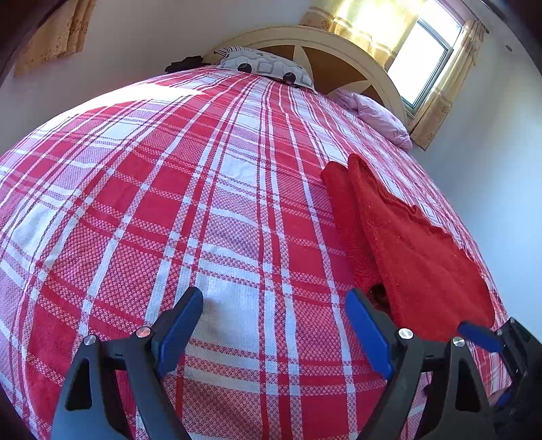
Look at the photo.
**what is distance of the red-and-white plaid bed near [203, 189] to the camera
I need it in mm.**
174 mm

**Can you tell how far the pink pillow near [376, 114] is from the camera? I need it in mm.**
1022 mm

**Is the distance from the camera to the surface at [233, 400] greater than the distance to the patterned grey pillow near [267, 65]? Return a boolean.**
false

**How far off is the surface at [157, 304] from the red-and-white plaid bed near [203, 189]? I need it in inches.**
4 in

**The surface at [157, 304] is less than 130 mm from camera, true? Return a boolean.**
true

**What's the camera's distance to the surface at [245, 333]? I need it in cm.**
11 cm

